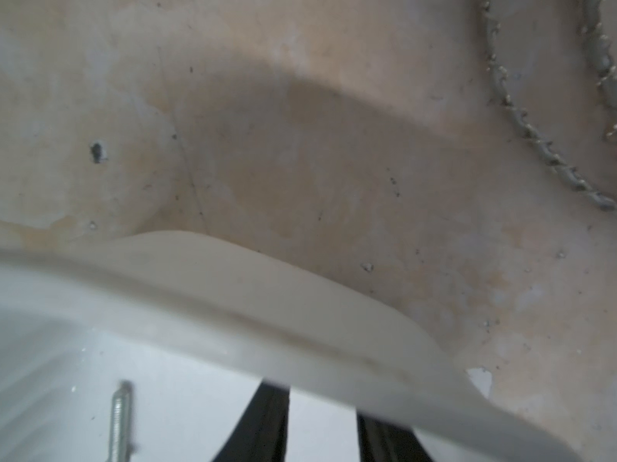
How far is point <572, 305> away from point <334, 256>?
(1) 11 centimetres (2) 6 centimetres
1
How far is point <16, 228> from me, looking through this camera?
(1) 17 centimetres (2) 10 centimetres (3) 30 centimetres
2
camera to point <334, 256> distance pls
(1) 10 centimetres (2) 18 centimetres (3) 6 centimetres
1
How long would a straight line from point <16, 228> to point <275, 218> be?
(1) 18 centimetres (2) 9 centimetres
2
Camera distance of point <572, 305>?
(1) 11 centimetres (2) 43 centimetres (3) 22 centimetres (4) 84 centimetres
1
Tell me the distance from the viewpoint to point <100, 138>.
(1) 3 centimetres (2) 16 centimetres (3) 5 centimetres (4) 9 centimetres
4
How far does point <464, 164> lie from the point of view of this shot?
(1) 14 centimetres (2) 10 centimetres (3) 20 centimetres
2
